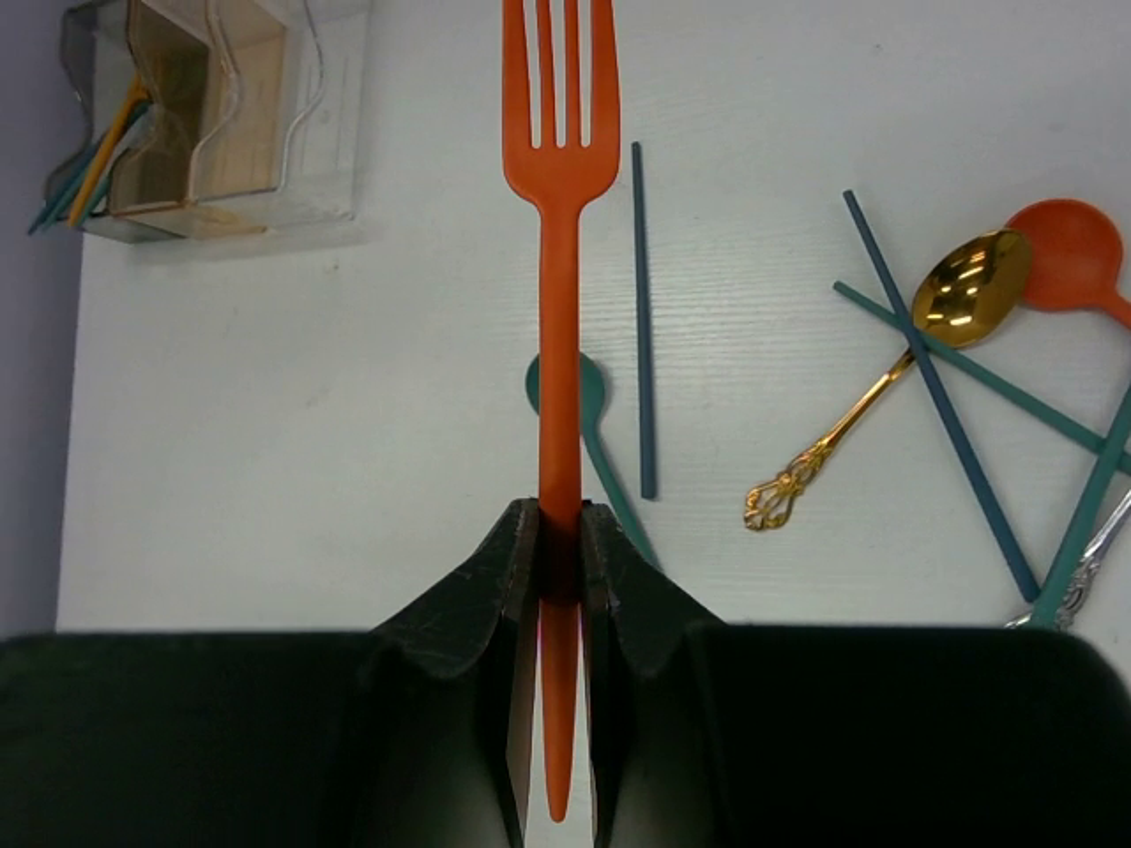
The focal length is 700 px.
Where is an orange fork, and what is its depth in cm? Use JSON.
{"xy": [571, 175], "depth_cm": 12.4}
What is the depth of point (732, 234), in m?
0.341
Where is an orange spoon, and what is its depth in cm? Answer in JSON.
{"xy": [1078, 246], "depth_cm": 26.6}
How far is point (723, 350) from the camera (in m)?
0.338
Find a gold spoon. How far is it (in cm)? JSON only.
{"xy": [972, 290], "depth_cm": 27.5}
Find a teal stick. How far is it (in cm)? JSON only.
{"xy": [1089, 440], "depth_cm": 26.7}
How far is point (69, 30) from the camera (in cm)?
51.3
